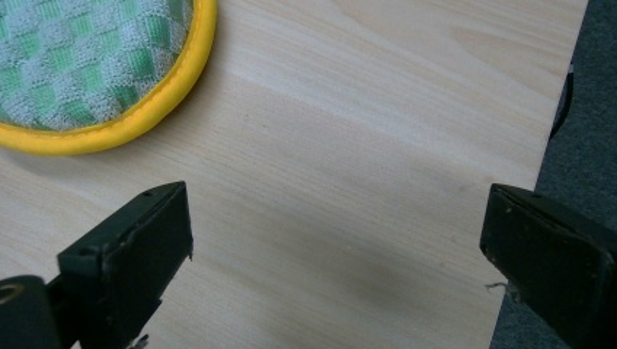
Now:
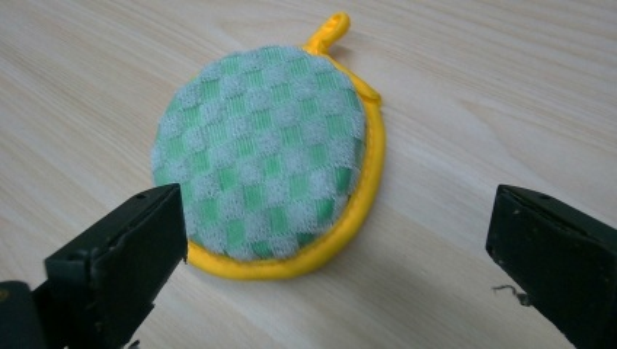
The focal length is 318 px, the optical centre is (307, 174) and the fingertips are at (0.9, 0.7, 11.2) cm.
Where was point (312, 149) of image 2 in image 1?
[124, 4]
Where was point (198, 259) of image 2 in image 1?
[12, 138]
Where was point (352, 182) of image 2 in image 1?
[174, 38]
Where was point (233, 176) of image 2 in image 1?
[37, 41]
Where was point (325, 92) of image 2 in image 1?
out of view
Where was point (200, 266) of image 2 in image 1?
[16, 147]
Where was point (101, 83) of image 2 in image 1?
out of view
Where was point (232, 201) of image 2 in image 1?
[36, 65]
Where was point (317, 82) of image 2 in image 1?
out of view
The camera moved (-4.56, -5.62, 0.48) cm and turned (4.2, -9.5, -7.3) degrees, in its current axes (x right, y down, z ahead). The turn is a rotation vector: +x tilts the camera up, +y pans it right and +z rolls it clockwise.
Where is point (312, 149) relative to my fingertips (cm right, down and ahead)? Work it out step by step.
Same point in image 1: (124, 4)
Lens distortion: small
With the camera's turn undone = (124, 4) rotated by (-4.2, 9.5, 7.3) degrees = (212, 27)
Disparity in y = 27 - 149 = -122 px
Pixels from centre = 27 - 174 = -147 px
Depth = (focal length · move down - pixels from centre · move ahead) / disparity = (318 · (-5.62) - (-147) · 0.48) / (-122) = (-1787.16 - (-70.56)) / (-122) = -1716.6 / (-122) = 14.1 cm
Right of the camera = (x - centre x) · depth / focal length = (312 - 307) · 14.1 / 318 = 0.2 cm
Down from the camera = (y - centre y) · depth / focal length = (149 - 174) · 14.1 / 318 = -1.1 cm
From the fingertips = (right, down, depth) - fingertips = (0.2, -1.1, 14.1) - (0.9, 0.7, 11.2) = (-0.7, -1.8, 2.9) cm
Between the fingers? no
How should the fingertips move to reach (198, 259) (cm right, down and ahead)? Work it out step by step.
Same point in image 1: (12, 138)
Lens distortion: small
With the camera's turn undone = (12, 138) rotated by (-4.2, 9.5, 7.3) degrees = (104, 135)
Disparity in y = 135 - 259 = -124 px
Pixels from centre = 135 - 174 = -39 px
Depth = (focal length · move down - pixels from centre · move ahead) / disparity = (318 · (-5.62) - (-39) · 0.48) / (-124) = (-1787.16 - (-18.72)) / (-124) = -1768.44 / (-124) = 14.3 cm
Right of the camera = (x - centre x) · depth / focal length = (198 - 307) · 14.3 / 318 = -4.9 cm
Down from the camera = (y - centre y) · depth / focal length = (259 - 174) · 14.3 / 318 = 3.8 cm
From the fingertips = (right, down, depth) - fingertips = (-4.9, 3.8, 14.3) - (0.9, 0.7, 11.2) = (-5.8, 3.1, 3.1) cm
Between the fingers? no
